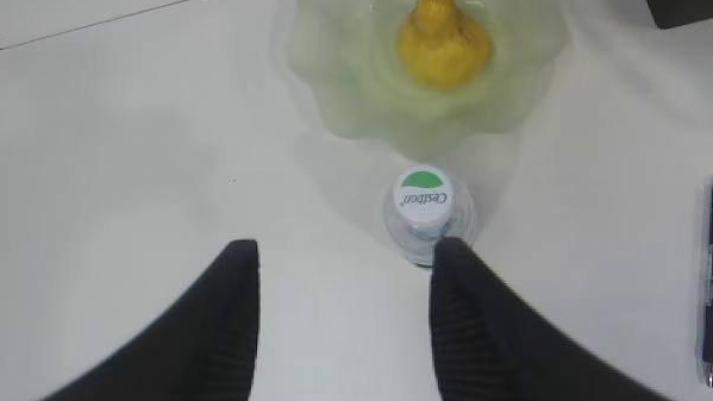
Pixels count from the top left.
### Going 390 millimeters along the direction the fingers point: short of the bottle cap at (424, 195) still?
No.

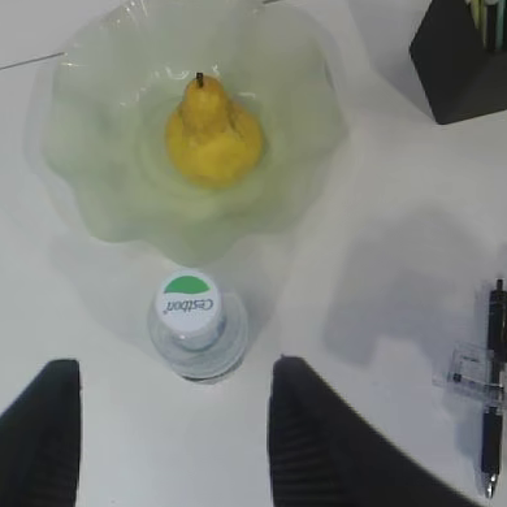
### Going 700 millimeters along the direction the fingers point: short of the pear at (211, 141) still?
No.

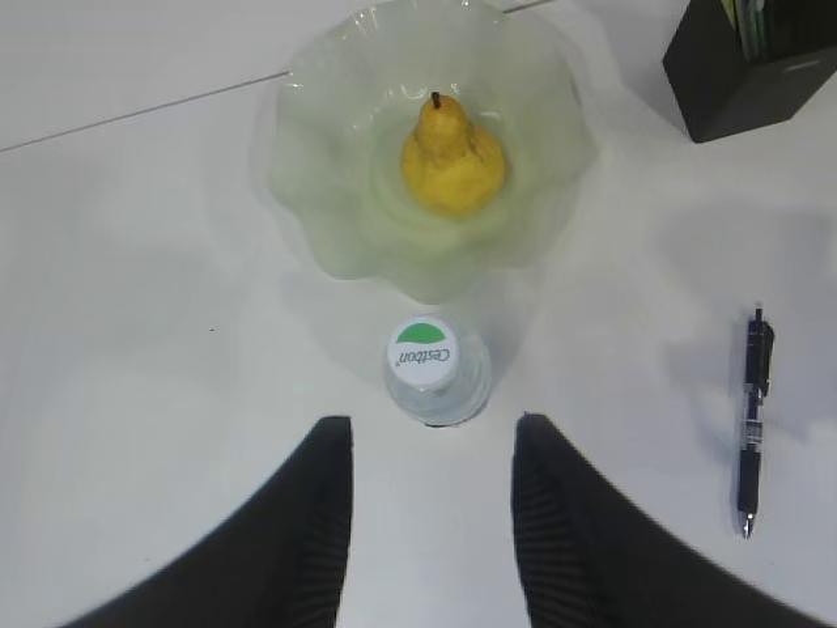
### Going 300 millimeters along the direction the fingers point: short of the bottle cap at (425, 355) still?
No.

